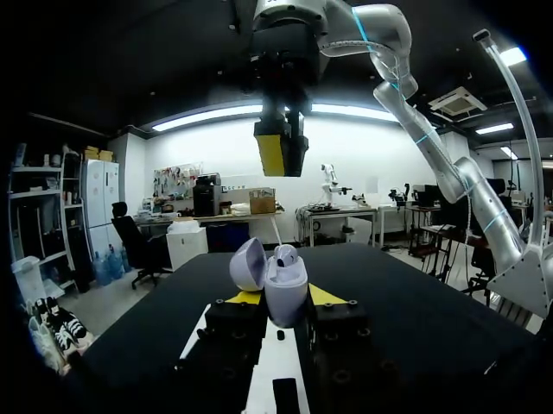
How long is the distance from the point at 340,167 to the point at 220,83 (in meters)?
2.611

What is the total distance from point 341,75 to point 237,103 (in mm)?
1863

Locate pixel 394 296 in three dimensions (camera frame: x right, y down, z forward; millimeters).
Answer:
(213, 160, 300)

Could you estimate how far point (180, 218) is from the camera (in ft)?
7.256

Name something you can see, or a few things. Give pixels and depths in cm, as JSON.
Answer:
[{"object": "earbud case", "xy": [285, 291], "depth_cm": 9.0}]

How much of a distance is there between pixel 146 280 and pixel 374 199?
11.686ft

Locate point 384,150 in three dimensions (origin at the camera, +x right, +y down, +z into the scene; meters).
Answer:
(1.883, -1.318, 3.068)

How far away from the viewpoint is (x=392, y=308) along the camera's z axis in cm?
26.3

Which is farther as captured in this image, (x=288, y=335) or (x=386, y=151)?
(x=386, y=151)

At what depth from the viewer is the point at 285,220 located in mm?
3090

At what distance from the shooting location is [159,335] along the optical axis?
7.61 inches

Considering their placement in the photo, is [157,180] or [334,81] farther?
[157,180]

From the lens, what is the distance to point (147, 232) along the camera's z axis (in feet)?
9.187

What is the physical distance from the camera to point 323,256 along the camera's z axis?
1.927 feet

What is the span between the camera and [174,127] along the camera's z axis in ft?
9.157

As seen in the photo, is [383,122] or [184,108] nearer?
[184,108]

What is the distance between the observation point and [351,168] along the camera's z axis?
305.1 centimetres
